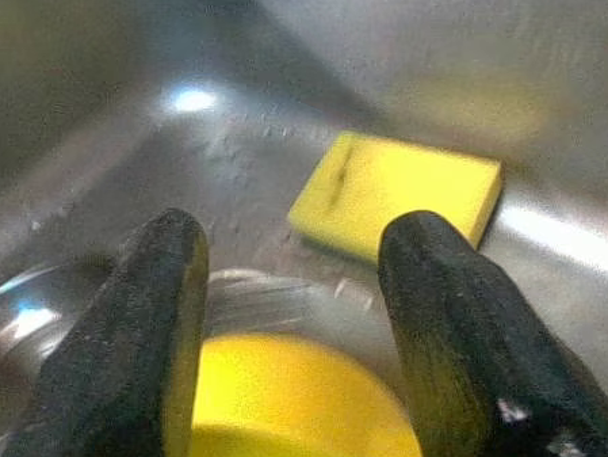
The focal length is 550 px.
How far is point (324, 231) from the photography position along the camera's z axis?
0.28 metres

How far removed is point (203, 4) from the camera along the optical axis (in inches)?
12.63

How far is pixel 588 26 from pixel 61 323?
0.27 metres

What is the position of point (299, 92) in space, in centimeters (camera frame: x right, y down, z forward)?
(-0.3, -8.1, 32.3)

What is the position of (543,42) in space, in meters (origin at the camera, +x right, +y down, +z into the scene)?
(0.089, -0.070, 0.208)

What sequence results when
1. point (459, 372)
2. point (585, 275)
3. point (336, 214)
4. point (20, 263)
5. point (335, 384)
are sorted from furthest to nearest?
1. point (20, 263)
2. point (336, 214)
3. point (585, 275)
4. point (335, 384)
5. point (459, 372)

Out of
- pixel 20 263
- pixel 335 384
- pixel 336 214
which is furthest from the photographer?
pixel 20 263

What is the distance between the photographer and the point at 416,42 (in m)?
0.25

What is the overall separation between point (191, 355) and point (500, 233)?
0.23 meters

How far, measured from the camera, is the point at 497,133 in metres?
0.25

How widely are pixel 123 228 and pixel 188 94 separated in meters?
0.10

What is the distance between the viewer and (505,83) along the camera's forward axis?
23.1 centimetres

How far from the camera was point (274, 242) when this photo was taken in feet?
1.02

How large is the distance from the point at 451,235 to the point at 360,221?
0.19 m

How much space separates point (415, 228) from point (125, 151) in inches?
12.60

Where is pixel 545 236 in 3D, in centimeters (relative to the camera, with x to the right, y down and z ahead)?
(11.2, 0.3, 26.4)

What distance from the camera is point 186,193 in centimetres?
35.1

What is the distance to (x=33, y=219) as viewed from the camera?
1.126ft

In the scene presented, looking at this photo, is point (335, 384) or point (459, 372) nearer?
point (459, 372)

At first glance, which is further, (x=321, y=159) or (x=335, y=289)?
(x=321, y=159)

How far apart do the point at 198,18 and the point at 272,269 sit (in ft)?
0.54

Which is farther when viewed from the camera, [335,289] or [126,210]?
[126,210]

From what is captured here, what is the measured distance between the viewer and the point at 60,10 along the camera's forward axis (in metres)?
0.32
